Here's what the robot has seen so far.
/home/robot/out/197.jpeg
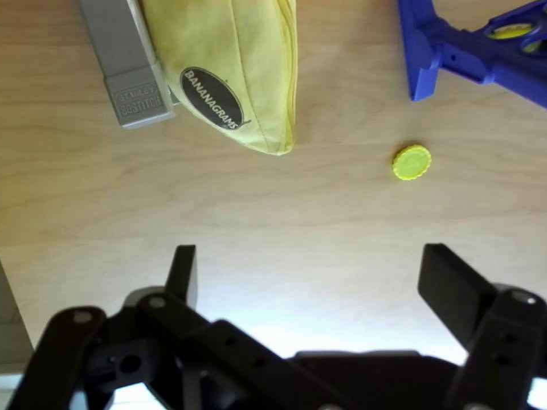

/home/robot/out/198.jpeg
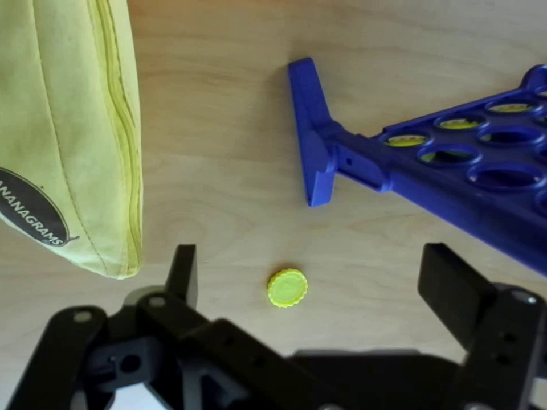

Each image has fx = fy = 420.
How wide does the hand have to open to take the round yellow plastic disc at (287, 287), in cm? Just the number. 3.2
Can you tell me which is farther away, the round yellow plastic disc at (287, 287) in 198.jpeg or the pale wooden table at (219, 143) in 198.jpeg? round yellow plastic disc
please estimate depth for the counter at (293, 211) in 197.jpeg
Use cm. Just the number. 37.4
